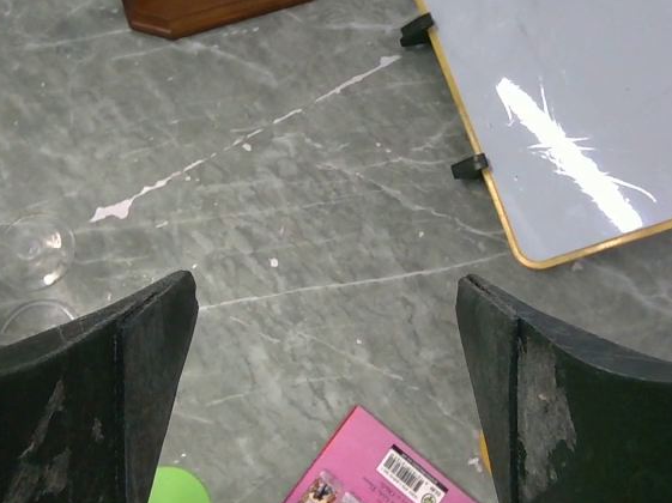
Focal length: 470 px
**Question:** how far from the pink booklet are the gripper tips right now
Give it in centimetres.
**Answer:** 27.2 cm

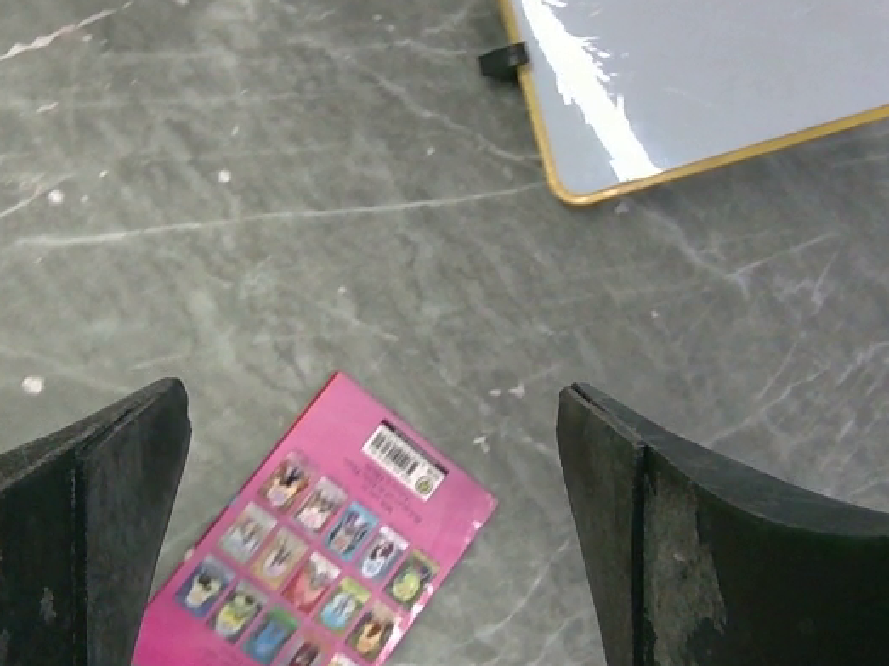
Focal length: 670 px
**Question:** how far from the pink booklet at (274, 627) are the gripper tips right now
Give it in centimetres.
**Answer:** 29.2 cm

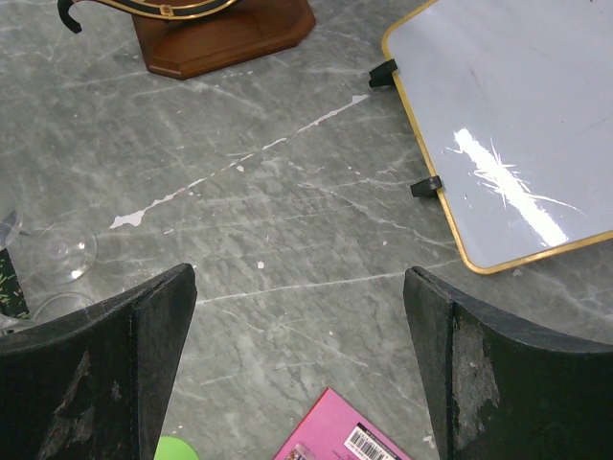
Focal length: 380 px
**Question:** how far from the pink booklet are the gripper tips right now
Give it in centimetres.
**Answer:** 25.3 cm

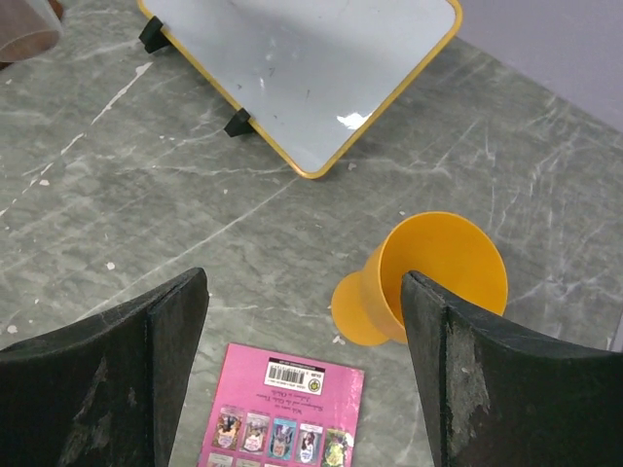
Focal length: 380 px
**Question:** how far from the pink booklet are the gripper tips right now
Give it in centimetres.
**Answer:** 23.7 cm

